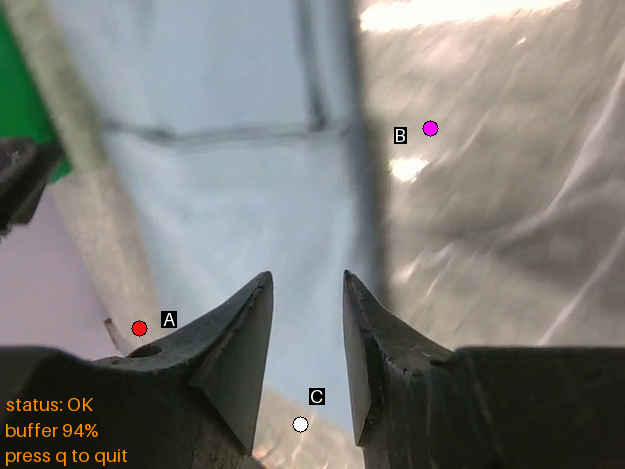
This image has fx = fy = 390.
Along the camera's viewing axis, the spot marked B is 13.9 centimetres out.
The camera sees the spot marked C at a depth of 34.0 centimetres.
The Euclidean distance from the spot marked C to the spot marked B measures 29.6 centimetres.
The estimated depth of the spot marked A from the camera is 62.4 centimetres.
